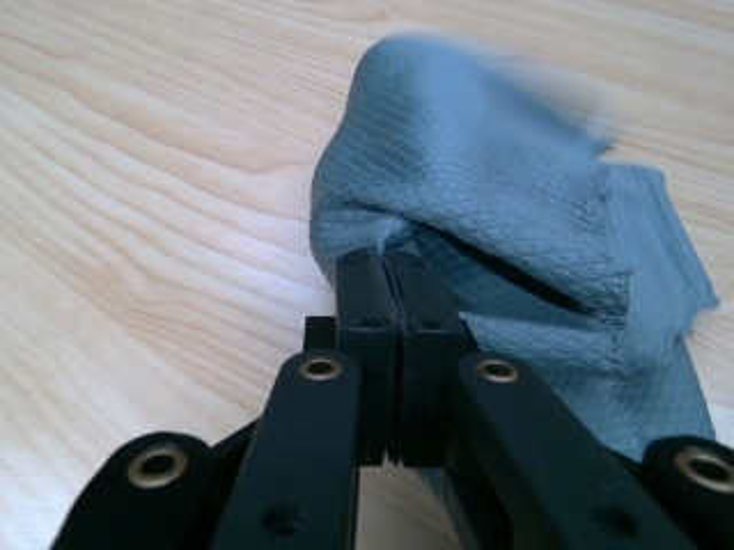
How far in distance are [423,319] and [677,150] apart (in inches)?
6.19

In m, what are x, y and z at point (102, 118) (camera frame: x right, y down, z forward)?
(-0.113, -0.067, 0.205)

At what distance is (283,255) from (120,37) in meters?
0.155

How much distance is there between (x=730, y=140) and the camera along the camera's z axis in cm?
18.8

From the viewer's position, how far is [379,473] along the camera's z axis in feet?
0.433

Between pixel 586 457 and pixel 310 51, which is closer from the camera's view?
pixel 586 457

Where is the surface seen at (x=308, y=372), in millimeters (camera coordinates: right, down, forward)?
(-8, 14, 71)

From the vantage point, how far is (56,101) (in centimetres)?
21.1

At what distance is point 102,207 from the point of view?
180 millimetres

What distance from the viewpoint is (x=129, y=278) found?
0.164m

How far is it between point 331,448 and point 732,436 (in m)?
0.128

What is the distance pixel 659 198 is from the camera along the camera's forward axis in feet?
0.558

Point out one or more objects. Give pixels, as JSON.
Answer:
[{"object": "grey cloth", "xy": [496, 195]}]

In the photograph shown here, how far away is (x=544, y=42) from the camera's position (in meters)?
0.220

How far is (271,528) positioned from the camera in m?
0.048

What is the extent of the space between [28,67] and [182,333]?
0.168m

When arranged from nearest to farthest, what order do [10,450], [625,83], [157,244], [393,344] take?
1. [393,344]
2. [10,450]
3. [157,244]
4. [625,83]

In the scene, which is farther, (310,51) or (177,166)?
(310,51)
